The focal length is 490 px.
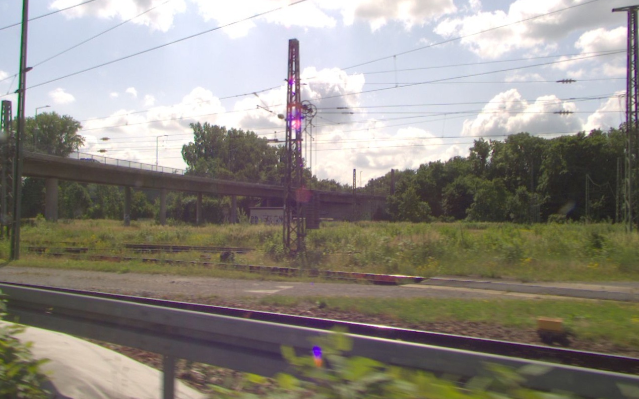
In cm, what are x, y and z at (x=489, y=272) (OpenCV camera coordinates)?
(514, 214, 1496)

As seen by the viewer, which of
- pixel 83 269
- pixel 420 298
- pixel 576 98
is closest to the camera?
pixel 420 298

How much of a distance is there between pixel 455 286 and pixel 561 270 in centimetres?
502

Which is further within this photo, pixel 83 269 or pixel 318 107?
pixel 318 107

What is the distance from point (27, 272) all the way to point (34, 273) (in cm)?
48

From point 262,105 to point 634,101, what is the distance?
24079 mm

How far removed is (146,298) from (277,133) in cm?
1594

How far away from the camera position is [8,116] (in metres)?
31.2

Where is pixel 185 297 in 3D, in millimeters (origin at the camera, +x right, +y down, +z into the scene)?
(-2836, 1974, 10129)

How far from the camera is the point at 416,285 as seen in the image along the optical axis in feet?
40.3

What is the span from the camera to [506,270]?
15.7 meters

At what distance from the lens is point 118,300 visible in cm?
977

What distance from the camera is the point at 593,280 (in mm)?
14010

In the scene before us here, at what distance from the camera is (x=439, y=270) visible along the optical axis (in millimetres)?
15880

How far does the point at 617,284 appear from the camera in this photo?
537 inches

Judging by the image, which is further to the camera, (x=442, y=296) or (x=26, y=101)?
(x=26, y=101)

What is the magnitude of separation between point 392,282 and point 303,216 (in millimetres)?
8389

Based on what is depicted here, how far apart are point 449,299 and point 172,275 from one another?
775 cm

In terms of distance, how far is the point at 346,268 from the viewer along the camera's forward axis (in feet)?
55.7

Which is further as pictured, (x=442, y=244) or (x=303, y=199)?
(x=303, y=199)

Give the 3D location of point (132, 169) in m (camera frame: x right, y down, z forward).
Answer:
(-26.38, -4.11, 67.83)

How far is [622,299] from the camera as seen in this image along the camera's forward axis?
11.0 meters

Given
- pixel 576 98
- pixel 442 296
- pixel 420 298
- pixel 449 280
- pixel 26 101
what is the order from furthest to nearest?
pixel 576 98
pixel 26 101
pixel 449 280
pixel 442 296
pixel 420 298
